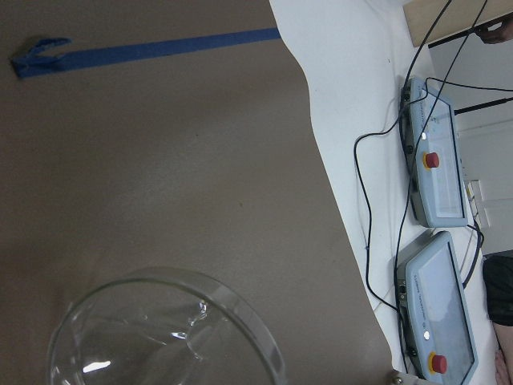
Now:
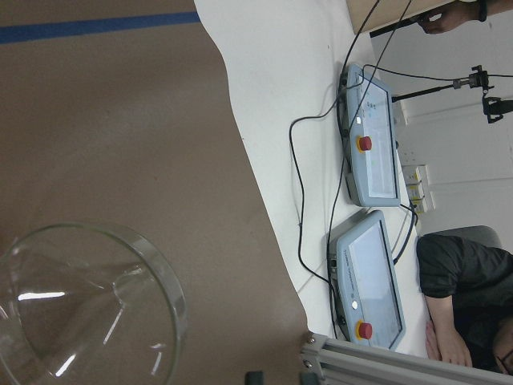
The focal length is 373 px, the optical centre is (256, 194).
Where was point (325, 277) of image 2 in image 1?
[394, 305]
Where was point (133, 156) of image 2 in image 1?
[220, 181]
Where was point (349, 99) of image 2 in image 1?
[413, 114]
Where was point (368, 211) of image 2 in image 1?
[433, 232]
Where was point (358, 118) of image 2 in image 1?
[423, 133]
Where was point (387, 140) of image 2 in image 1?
[451, 156]
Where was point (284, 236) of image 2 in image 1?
hidden
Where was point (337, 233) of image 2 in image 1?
[404, 256]
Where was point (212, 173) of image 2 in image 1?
[295, 197]
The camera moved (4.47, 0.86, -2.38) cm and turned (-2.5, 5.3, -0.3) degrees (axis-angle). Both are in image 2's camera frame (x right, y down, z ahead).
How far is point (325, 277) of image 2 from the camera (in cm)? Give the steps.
Same point in image 1: (394, 305)
Lens distortion: small
Corrected for the turn = (394, 305) rotated by (2.5, -5.3, 0.3) degrees = (354, 285)
Parallax in x = 354 - 325 = 29 px
Pixels from centre = 354 - 256 = 98 px
Depth = (focal length · move right - pixels from centre · move ahead) / parallax = (373 · 4.47 - 98 · (-2.38)) / 29 = (1667.31 - (-233.24)) / 29 = 1900.55 / 29 = 65.5 cm
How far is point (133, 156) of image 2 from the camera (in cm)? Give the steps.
Same point in image 1: (220, 181)
Lens distortion: small
Corrected for the turn = (220, 181) rotated by (2.5, -5.3, 0.3) degrees = (185, 164)
Parallax in x = 185 - 133 = 52 px
Pixels from centre = 185 - 256 = -71 px
Depth = (focal length · move right - pixels from centre · move ahead) / parallax = (373 · 4.47 - (-71) · (-2.38)) / 52 = (1667.31 - 168.98) / 52 = 1498.33 / 52 = 28.8 cm
